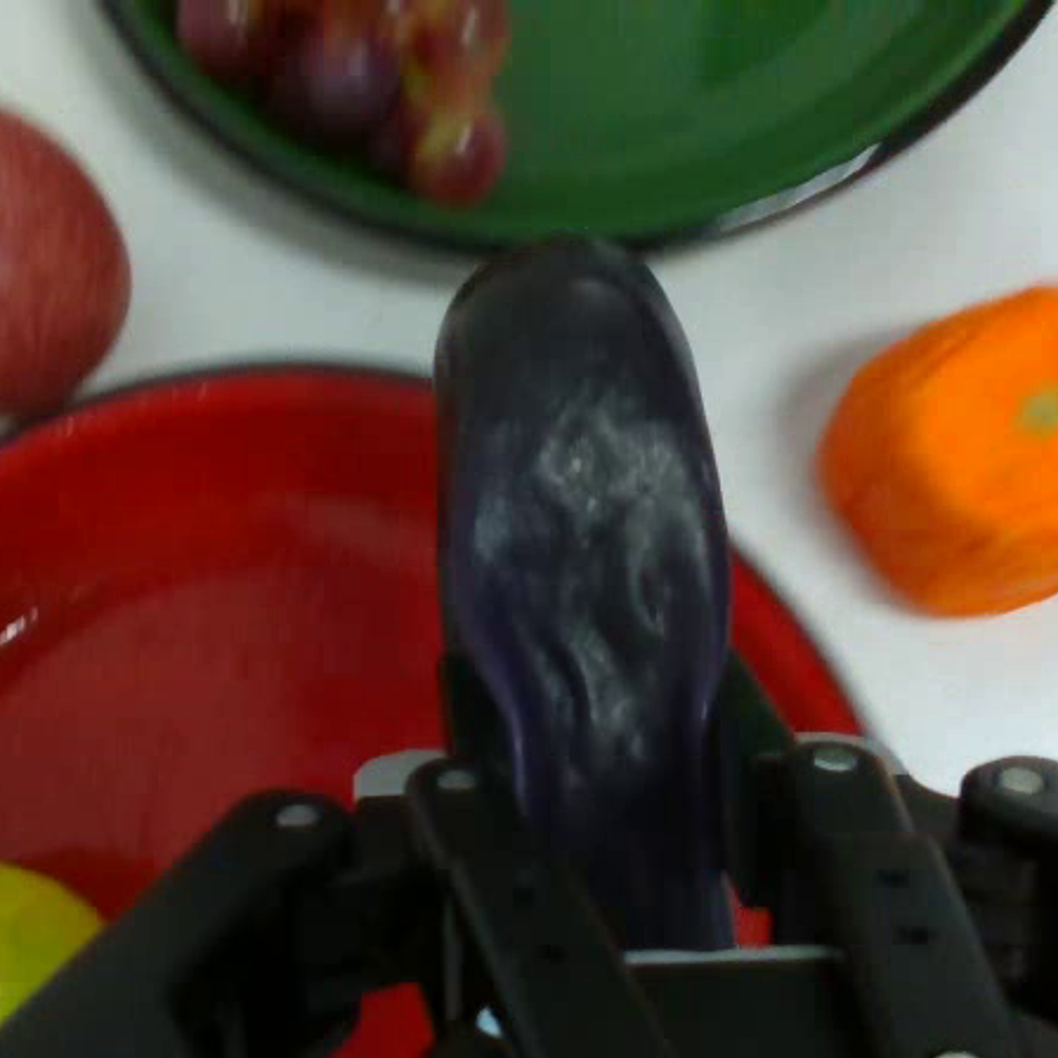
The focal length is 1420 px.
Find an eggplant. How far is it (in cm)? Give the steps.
Position in the image: (589, 546)
Edges: (578, 244), (587, 862)
Apparent span = sqrt((587 - 578)^2 + (862 - 244)^2) = 618 px
Physical span: about 8.1 cm
Depth = focal length * physical span / apparent span = 1420 * 8.1 / 618 = 18.6 cm
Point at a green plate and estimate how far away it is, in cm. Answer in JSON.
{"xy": [669, 119], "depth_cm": 30.6}
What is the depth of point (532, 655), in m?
0.177
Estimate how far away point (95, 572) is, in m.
0.297
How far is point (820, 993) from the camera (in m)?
0.113
